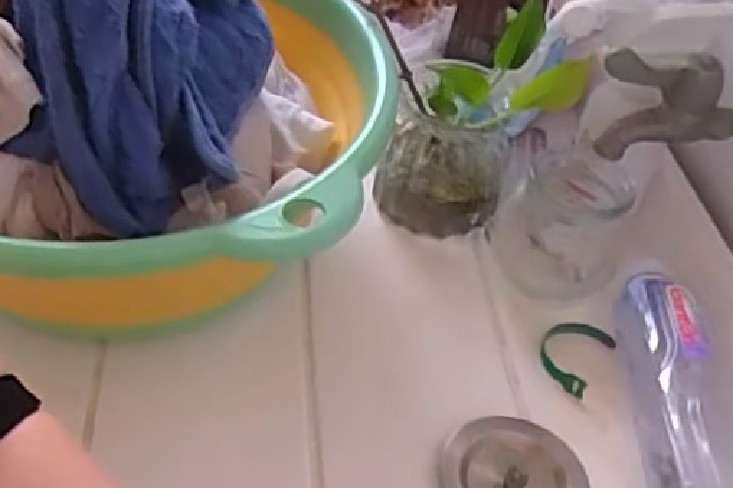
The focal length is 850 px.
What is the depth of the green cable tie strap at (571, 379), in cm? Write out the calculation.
Edges: (603, 330), (563, 391)
Actual span ≈ 4.9 cm
Span in pixels = √((603 − 563)² + (391 − 330)²) = 73 px
Distance from the camera = focal length × actual span / span in pixels = 850 × 4.9 / 73 = 57.1 cm
